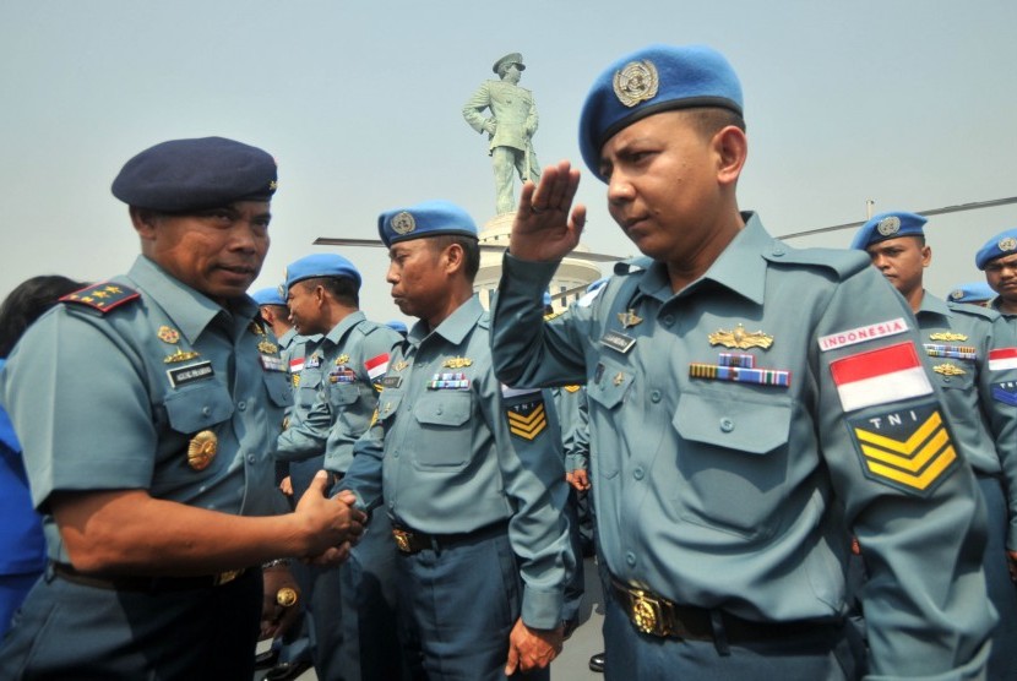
Question: Give me the width of the gray-blue uniform shirt near (x=468, y=456), please. Use meters.
Answer: 0.445 m

Question: In the real world, how wide is the black belt near (x=702, y=620)? Use meters.
Answer: 0.042 m

Question: How wide should I open the fingers to get around the shirt pocket near (x=732, y=461)? Use meters.
Answer: 0.138 m

Question: What's the end-to-end length of the gray-blue uniform shirt near (x=468, y=456)? Use meters.
Answer: 0.669 m

Question: depth of the shirt pocket near (x=732, y=461)
Use meters.
Answer: 0.871 m

